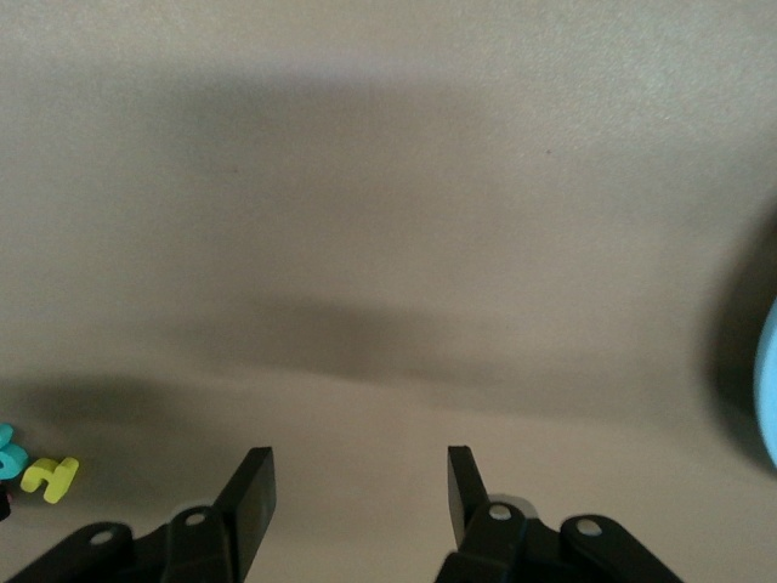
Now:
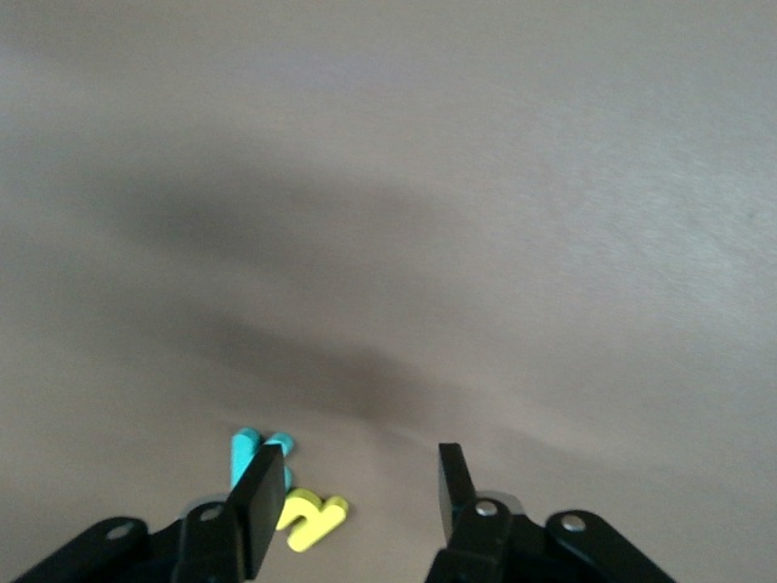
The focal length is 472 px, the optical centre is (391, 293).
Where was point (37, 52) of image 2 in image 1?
out of view
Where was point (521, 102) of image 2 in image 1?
[18, 119]
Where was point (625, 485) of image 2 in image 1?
[254, 403]
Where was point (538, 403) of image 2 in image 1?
[162, 358]
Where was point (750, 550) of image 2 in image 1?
[362, 428]
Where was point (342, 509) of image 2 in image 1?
[68, 466]
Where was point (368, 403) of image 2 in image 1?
[49, 386]
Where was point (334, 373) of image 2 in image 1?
[13, 370]
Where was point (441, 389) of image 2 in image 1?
[91, 363]
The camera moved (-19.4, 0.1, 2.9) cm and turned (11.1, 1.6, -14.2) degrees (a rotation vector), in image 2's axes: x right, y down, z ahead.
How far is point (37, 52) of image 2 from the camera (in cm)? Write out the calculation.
Same point in image 1: out of view, so can't triangulate
Depth ~ 20.1 cm
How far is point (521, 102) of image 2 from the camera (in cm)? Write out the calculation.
Same point in image 1: (18, 119)
Lens distortion: small
With the camera's turn undone = (18, 119) rotated by (-11.1, -1.6, 14.2) degrees = (63, 132)
Shift in x = 63 - 521 = -458 px
Pixels from centre = 63 - 391 = -328 px
Depth = (focal length * move right - pixels from centre * move ahead) / shift = (472 * (-19.4) - (-328) * 2.9) / (-458) = (-9156.8 - (-951.2)) / (-458) = -8205.6 / (-458) = 17.9 cm
